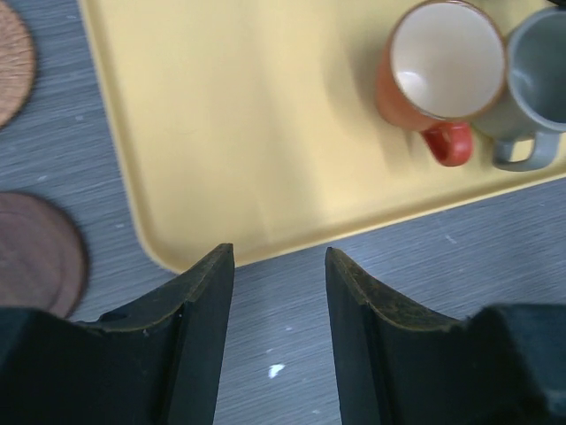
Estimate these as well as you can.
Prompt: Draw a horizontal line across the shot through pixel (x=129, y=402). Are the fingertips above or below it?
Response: above

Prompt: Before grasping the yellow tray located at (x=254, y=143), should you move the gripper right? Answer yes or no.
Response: no

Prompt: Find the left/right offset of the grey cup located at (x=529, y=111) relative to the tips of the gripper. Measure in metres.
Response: 0.131 right

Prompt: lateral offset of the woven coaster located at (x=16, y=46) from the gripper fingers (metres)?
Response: 0.155 left

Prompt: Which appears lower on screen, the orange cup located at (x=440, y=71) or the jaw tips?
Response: the jaw tips

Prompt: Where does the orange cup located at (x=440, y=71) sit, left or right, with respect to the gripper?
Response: right

